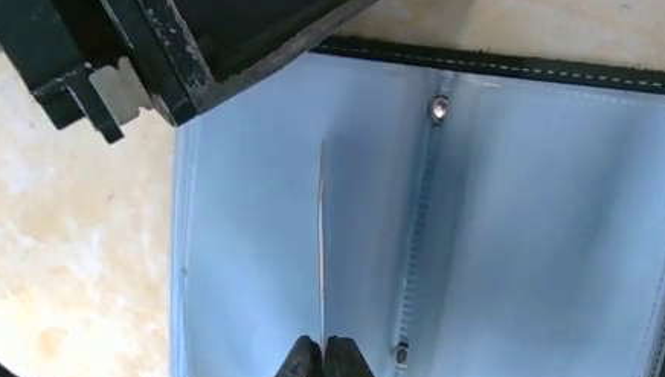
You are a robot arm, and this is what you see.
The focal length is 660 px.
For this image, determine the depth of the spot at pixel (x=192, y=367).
19.1 cm.

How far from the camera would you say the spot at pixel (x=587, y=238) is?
16.3 cm.

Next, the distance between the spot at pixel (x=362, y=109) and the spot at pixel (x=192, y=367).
8.9 cm.

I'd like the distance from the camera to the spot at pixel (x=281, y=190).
17.6 cm.

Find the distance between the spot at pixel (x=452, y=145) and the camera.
17.7 cm.

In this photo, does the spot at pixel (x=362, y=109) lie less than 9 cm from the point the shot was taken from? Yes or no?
No.

